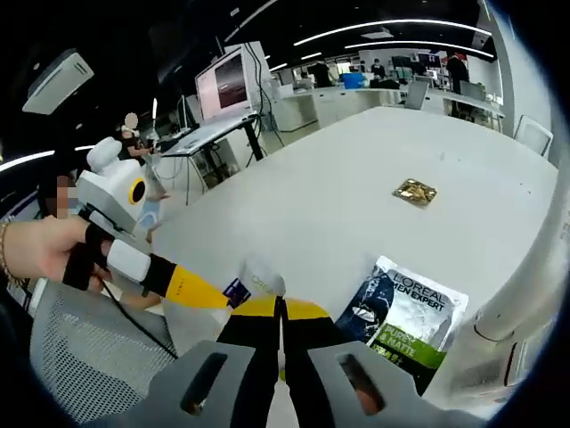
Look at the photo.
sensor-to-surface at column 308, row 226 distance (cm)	26
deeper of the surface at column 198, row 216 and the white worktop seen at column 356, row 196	surface at column 198, row 216
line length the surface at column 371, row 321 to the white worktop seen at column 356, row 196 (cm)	20
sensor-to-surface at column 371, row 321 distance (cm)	14
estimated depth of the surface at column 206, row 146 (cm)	44
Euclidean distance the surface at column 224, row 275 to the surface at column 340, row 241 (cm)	16
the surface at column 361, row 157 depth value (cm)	39
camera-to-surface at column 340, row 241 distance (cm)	23
